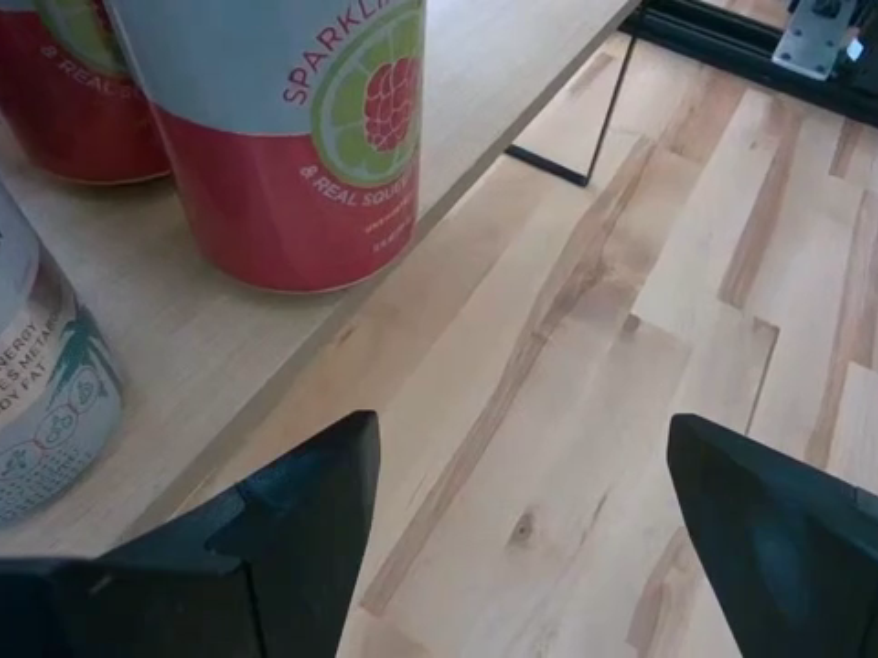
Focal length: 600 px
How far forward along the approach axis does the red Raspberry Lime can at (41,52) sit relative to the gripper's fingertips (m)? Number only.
0.062
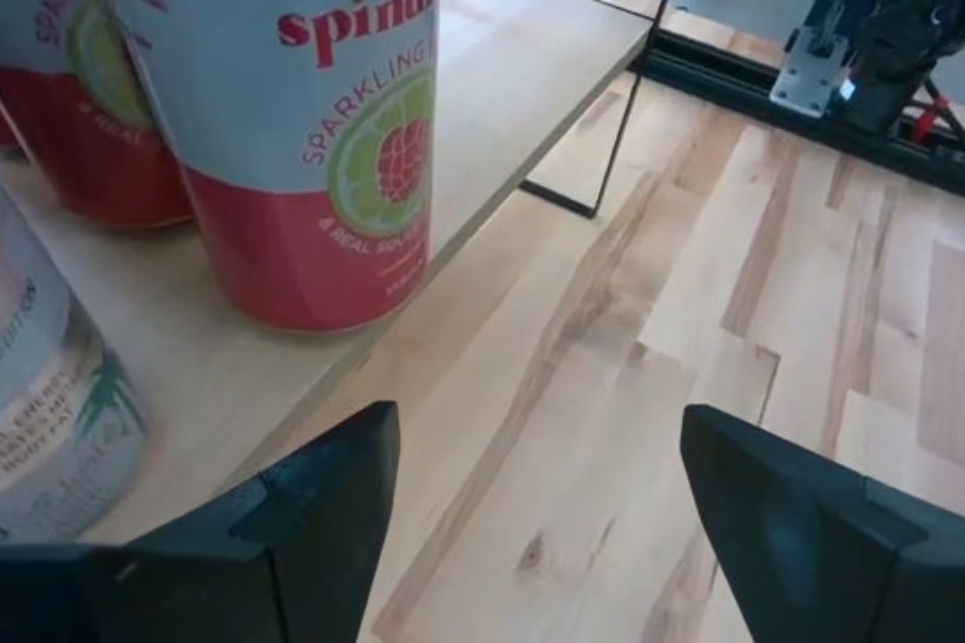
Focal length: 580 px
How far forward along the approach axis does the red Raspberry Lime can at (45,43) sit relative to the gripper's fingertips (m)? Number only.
0.054
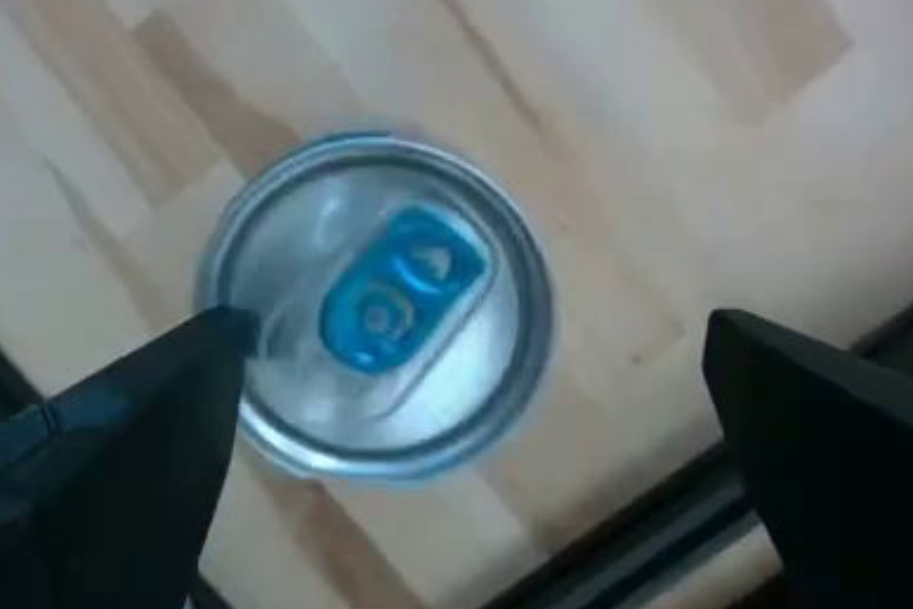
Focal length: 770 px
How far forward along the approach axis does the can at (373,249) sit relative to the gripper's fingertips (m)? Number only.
0.135
